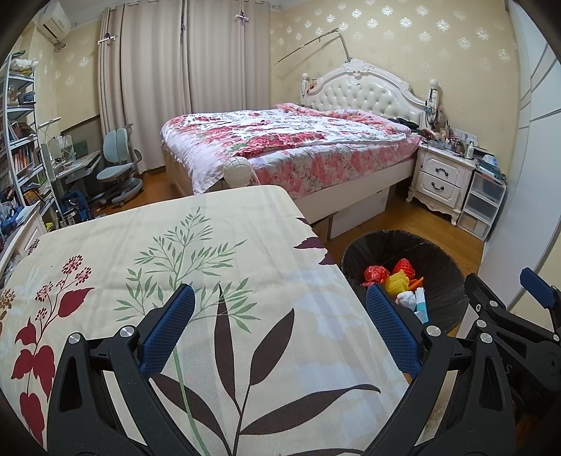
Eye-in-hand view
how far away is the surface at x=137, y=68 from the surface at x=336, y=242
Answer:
297 cm
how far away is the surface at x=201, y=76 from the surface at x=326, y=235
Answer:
264 cm
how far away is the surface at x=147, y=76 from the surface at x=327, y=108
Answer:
238 cm
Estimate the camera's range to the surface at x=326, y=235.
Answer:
127 cm
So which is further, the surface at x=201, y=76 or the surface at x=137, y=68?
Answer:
the surface at x=201, y=76
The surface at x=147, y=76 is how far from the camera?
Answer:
181 cm
